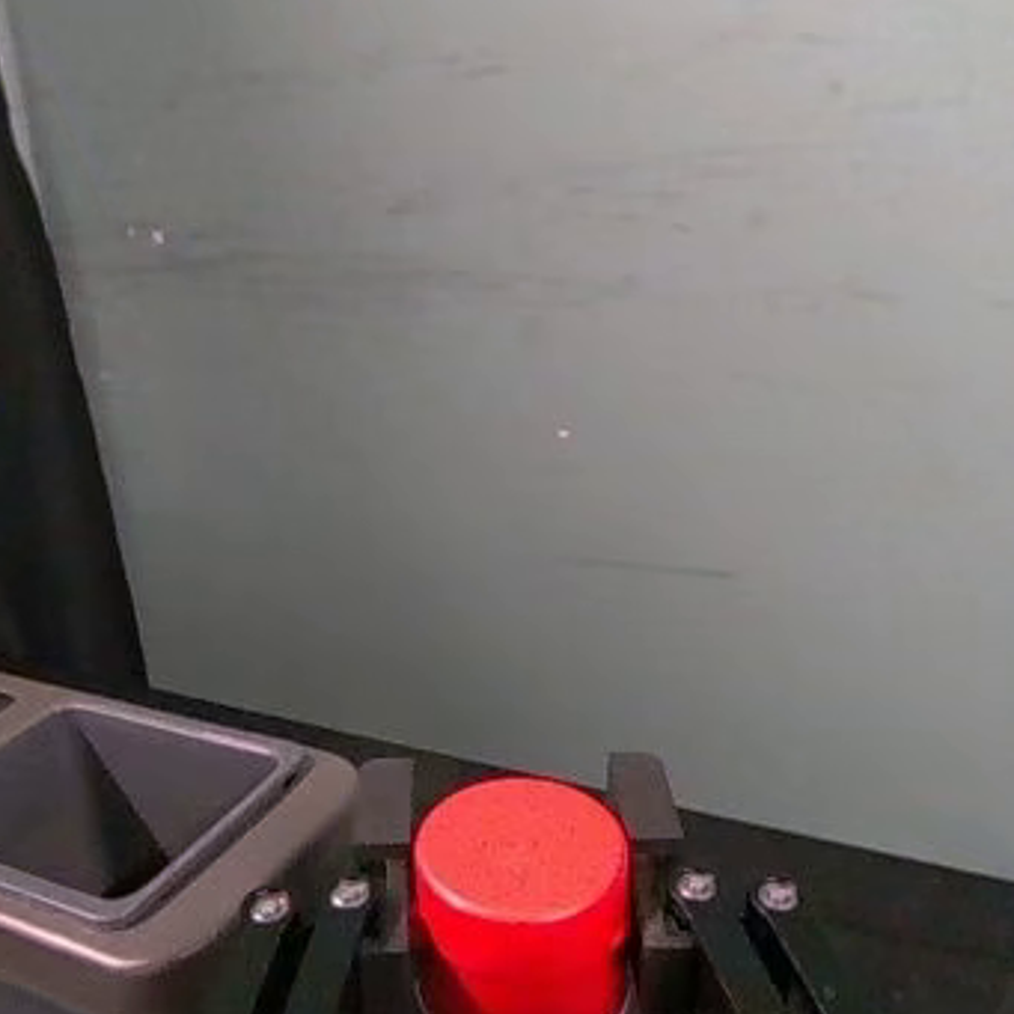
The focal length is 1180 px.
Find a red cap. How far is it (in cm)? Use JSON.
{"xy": [524, 863], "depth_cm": 13.3}
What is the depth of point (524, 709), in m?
0.86
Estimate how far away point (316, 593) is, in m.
0.92
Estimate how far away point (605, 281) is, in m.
0.72
